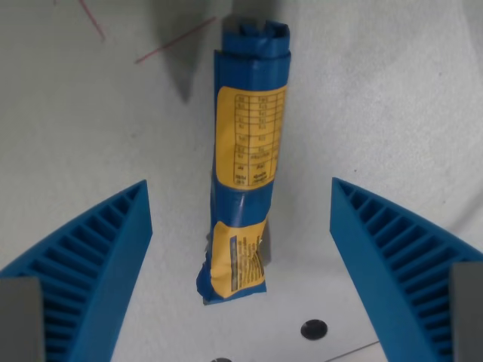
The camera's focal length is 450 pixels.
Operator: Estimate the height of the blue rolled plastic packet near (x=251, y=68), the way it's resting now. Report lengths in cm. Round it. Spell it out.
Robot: four centimetres
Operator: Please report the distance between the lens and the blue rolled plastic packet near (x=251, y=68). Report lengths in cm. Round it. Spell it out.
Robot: twenty centimetres
